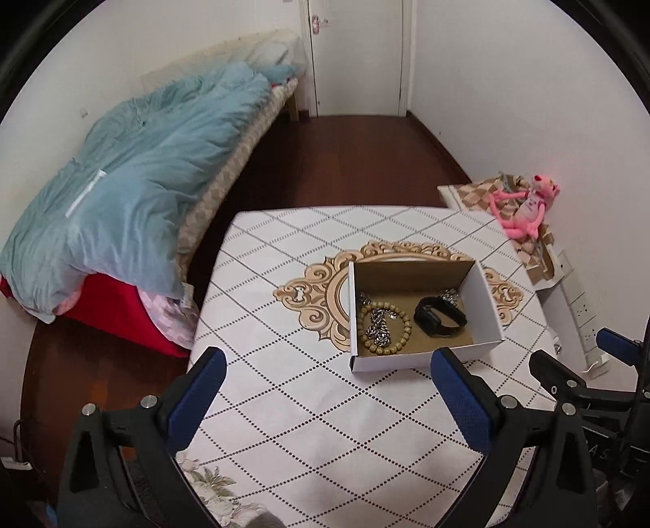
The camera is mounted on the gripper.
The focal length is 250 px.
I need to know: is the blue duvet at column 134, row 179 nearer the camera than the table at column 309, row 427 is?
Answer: No.
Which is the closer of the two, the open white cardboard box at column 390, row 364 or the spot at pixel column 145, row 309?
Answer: open white cardboard box at column 390, row 364
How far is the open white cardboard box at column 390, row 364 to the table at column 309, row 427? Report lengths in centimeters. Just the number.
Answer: 12.0
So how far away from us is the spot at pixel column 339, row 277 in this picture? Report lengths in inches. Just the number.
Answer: 14.8
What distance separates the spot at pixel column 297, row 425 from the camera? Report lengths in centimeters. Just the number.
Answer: 25.3
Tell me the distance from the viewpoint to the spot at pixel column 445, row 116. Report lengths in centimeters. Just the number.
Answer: 128.6
